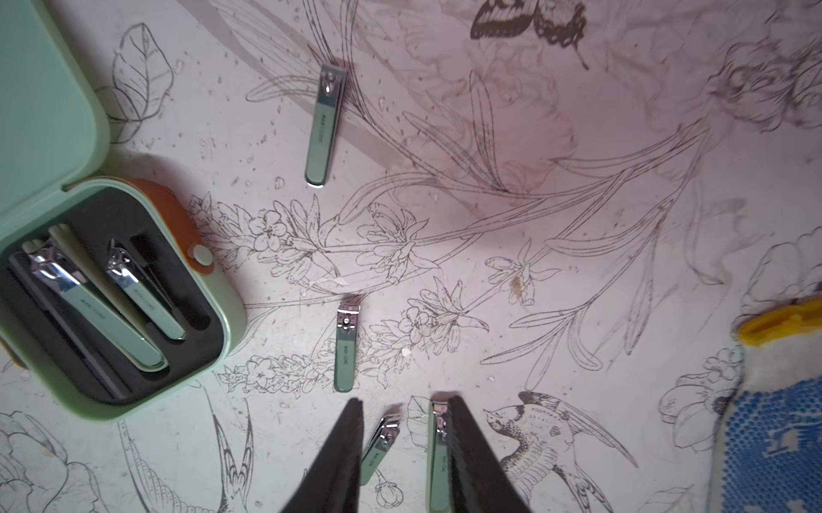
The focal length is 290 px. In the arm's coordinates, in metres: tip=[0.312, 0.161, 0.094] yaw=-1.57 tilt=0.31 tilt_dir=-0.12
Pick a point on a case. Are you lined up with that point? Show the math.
Case: at (69, 157)
Where the gripper would land: (401, 315)
Gap right in the picture ≈ -0.170 m
Gap up in the picture ≈ 0.084 m
Picture right, in the arm's axes = (cos(yaw), sin(yaw)) = (cos(-1.57), sin(-1.57)) = (0.001, -1.000)
Picture up, in the arm's axes = (-sin(yaw), cos(yaw)) = (1.000, 0.001)
Move = gap right × picture right + gap up × picture up = -0.170 × (0.001, -1.000) + 0.084 × (1.000, 0.001) = (0.084, 0.170) m
New position = tip + move = (0.312, 0.161) + (0.084, 0.170) = (0.396, 0.331) m
Length of the move = √(0.084² + 0.170²) = 0.190 m
Lined up (within 0.02 m)? 0.190 ≥ 0.02, so no
